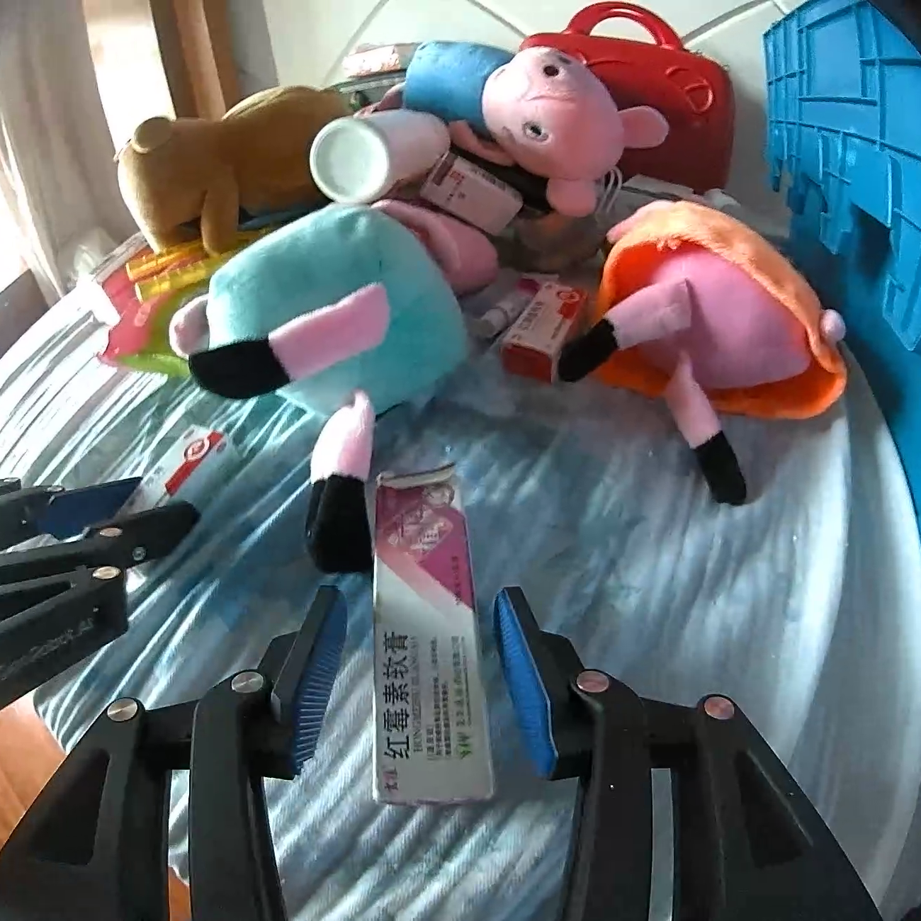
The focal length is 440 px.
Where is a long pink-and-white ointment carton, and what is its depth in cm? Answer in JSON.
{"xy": [430, 714], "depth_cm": 9.5}
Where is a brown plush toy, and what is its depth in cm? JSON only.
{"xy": [182, 171], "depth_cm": 19.0}
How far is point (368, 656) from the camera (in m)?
0.124
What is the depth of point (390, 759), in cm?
8.8
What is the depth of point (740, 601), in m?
0.114
